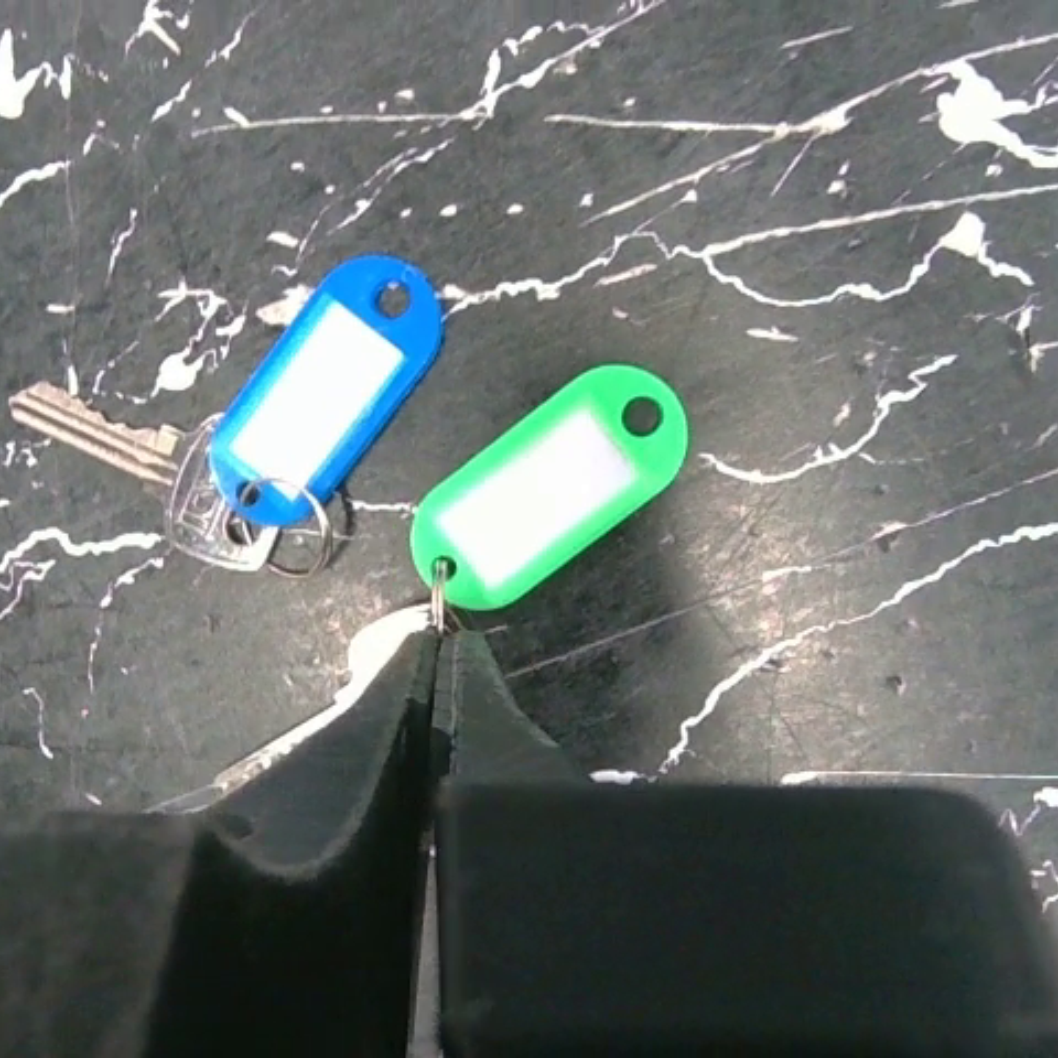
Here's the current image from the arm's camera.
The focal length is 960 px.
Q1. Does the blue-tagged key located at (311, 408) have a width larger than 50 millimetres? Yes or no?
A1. No.

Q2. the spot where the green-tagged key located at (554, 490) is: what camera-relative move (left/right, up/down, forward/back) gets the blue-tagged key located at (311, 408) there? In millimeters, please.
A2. 39 millimetres right, 13 millimetres down and 3 millimetres back.

